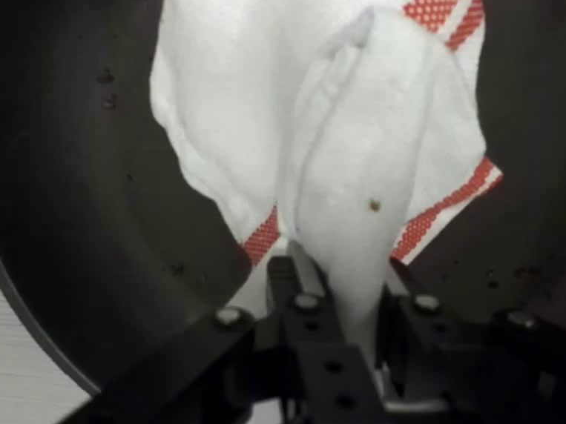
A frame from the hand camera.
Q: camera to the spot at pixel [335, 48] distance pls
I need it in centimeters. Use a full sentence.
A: Along the camera's viewing axis, the spot at pixel [335, 48] is 14.8 cm out.
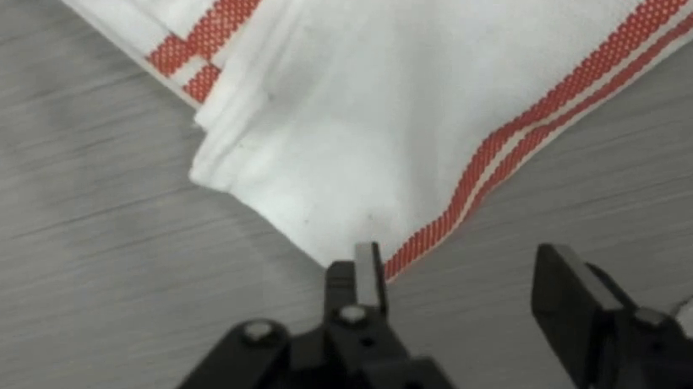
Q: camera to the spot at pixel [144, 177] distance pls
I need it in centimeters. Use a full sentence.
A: Along the camera's viewing axis, the spot at pixel [144, 177] is 22.3 cm out.
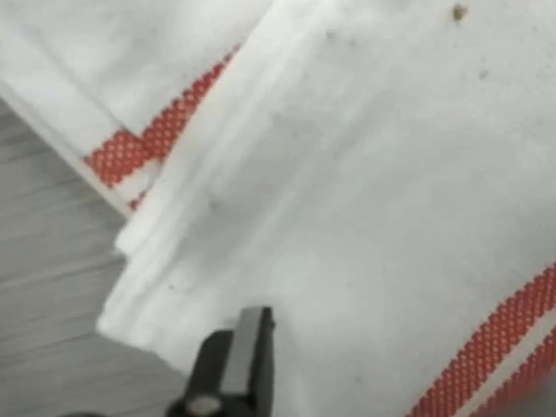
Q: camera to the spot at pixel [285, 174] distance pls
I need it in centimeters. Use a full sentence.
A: Along the camera's viewing axis, the spot at pixel [285, 174] is 16.1 cm out.
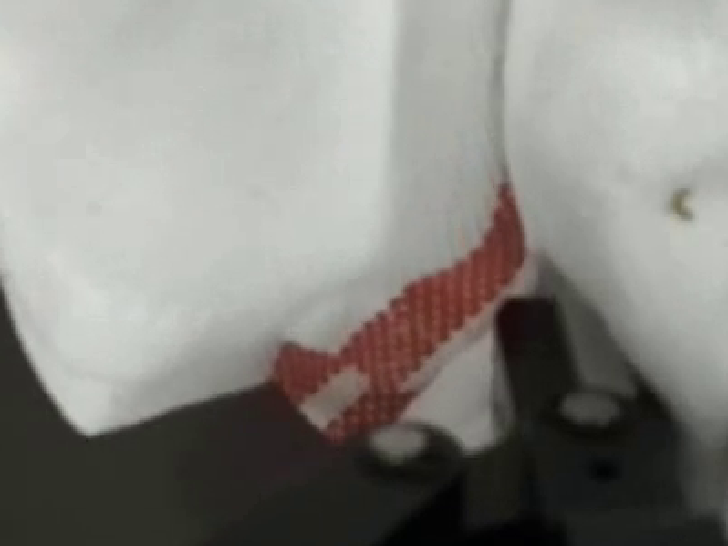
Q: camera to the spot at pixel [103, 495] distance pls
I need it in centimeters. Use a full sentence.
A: Along the camera's viewing axis, the spot at pixel [103, 495] is 21.1 cm out.
